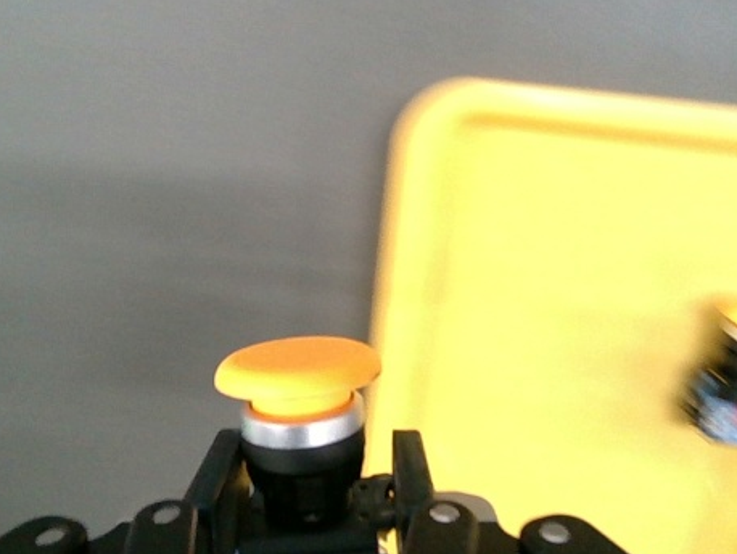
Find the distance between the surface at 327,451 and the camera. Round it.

5 in

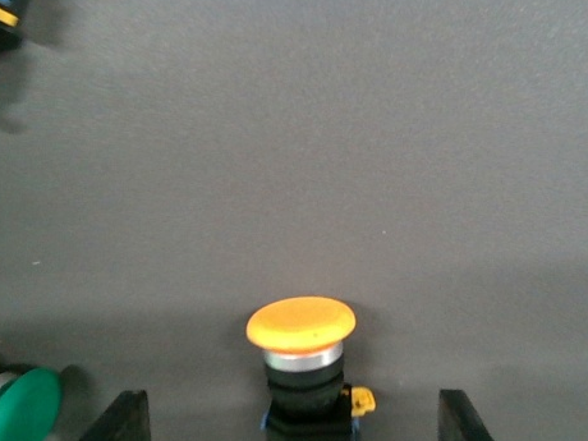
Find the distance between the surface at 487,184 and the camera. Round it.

7 in

